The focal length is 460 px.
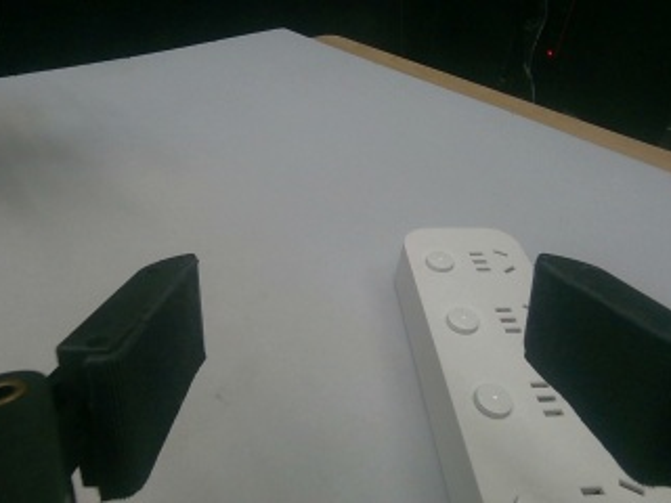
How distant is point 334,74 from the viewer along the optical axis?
0.544m

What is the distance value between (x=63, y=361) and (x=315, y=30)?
36.58 inches

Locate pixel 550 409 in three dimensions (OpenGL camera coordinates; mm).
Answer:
(81, -60, -175)

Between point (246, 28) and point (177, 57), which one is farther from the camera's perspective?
point (246, 28)

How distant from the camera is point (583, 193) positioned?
1.193ft

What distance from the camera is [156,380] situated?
0.234 ft

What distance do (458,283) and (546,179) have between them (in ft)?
0.658

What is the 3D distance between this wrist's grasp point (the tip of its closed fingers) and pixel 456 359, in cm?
9.9

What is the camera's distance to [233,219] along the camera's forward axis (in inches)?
12.25

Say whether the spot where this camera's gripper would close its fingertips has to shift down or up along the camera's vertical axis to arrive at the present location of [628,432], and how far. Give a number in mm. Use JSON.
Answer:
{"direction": "down", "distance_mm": 21}

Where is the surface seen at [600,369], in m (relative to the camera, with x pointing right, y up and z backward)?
(0.046, -0.021, -0.081)

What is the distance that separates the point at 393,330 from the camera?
0.244 metres

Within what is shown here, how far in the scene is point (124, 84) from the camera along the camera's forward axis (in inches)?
19.15

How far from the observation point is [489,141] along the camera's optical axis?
0.423 metres

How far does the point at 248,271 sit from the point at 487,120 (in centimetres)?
31.1

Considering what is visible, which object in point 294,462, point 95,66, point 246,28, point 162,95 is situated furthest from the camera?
point 246,28

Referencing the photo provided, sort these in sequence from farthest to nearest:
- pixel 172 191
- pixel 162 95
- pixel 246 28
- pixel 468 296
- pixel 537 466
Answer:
1. pixel 246 28
2. pixel 162 95
3. pixel 172 191
4. pixel 468 296
5. pixel 537 466

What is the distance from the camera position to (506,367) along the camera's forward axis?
7.46 inches

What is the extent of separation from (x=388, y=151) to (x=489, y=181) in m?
0.088

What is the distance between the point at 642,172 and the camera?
393mm

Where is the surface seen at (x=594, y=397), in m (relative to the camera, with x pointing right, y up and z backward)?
(0.046, -0.026, -0.083)

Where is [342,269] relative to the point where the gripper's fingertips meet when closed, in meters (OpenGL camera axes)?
(0.000, -0.002, -0.166)

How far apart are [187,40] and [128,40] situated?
0.092 m

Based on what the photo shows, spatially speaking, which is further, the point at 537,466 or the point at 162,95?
the point at 162,95

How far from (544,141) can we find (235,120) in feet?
0.951

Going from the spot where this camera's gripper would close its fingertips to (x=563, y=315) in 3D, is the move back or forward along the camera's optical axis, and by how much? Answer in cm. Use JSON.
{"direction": "back", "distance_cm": 2.3}
